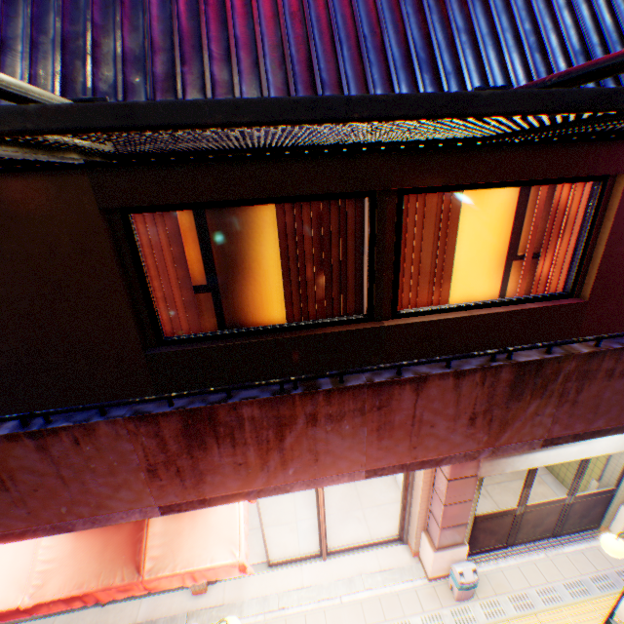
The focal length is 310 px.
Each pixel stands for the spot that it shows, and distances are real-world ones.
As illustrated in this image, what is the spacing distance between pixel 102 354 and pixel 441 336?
4.25 meters

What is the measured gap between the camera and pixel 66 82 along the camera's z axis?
1.81m

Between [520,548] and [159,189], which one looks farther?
[520,548]

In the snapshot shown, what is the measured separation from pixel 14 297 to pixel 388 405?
12.9 feet

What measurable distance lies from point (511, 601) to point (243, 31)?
871 centimetres

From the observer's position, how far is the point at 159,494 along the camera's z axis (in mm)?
2842

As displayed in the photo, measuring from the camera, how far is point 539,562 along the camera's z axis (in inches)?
237

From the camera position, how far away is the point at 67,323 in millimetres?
3432

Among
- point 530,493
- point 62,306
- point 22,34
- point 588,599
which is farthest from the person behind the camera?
point 530,493

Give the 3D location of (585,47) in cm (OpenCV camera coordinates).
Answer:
(196, -190, 223)

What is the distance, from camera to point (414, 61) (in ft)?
6.75

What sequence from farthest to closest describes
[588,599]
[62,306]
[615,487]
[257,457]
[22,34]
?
[615,487]
[588,599]
[62,306]
[257,457]
[22,34]

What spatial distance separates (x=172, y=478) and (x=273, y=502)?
219 inches

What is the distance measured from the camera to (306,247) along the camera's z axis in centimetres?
386

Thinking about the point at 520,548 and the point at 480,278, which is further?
the point at 520,548

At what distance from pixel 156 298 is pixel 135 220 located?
0.93m

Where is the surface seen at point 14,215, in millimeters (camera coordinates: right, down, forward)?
(-2829, -912, 2963)

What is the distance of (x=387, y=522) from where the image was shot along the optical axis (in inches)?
271

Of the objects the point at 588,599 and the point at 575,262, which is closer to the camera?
the point at 575,262

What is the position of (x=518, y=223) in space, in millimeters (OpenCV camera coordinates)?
(2956, -1265, 4473)

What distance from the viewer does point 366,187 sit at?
11.0 ft

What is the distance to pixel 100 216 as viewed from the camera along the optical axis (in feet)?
10.1

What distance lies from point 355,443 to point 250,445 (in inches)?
38.7
